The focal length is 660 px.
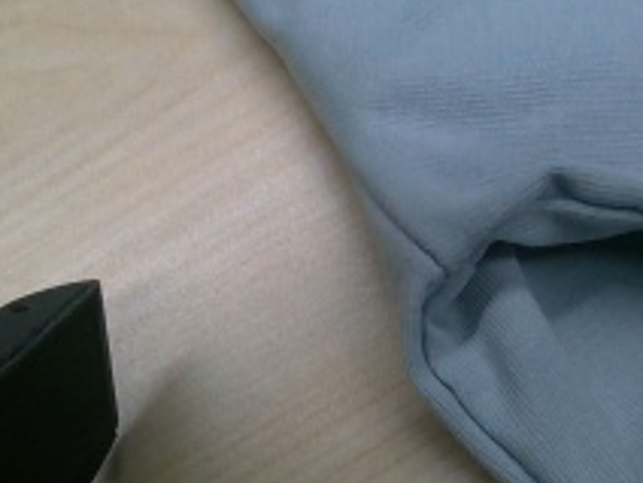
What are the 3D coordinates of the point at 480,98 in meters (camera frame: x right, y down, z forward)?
(0.023, -0.020, 0.095)

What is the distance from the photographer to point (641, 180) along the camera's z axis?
8.4 cm

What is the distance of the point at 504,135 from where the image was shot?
93 millimetres

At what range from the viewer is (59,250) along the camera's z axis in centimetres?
11.4

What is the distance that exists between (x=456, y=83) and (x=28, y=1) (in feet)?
0.304

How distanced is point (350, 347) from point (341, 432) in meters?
0.013

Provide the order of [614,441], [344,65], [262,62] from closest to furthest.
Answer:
[614,441]
[344,65]
[262,62]

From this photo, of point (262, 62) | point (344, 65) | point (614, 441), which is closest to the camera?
point (614, 441)

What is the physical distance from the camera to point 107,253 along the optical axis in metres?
0.113

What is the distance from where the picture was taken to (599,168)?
3.36 inches

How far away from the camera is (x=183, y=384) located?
4.04 inches

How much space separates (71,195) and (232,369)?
4.4cm

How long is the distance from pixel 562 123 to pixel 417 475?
0.055 m

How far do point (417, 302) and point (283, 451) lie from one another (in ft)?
0.103

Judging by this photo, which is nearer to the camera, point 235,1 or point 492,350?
point 492,350

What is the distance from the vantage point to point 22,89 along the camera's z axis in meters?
0.129

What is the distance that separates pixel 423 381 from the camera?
0.085 metres

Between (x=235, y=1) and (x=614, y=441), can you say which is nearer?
(x=614, y=441)

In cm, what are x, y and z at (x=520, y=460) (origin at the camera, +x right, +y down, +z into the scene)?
(2.5, 2.8, 8.1)

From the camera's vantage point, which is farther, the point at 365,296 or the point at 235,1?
the point at 235,1

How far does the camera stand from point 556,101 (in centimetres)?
9.3

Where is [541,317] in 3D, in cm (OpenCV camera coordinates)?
(3.0, 1.0, 8.8)

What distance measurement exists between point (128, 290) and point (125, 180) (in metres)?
0.021
